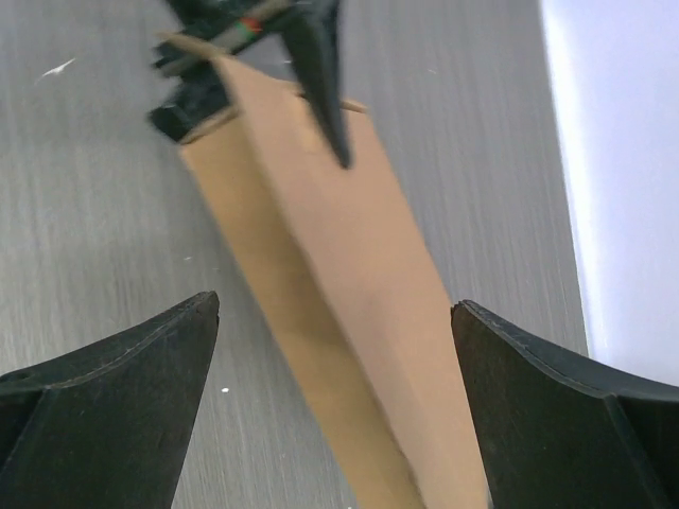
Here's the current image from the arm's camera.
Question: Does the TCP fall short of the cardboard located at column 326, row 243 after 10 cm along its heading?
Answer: nope

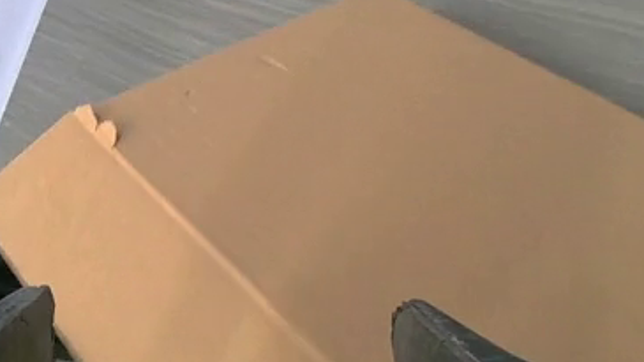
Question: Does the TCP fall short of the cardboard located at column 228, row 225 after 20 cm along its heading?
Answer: nope

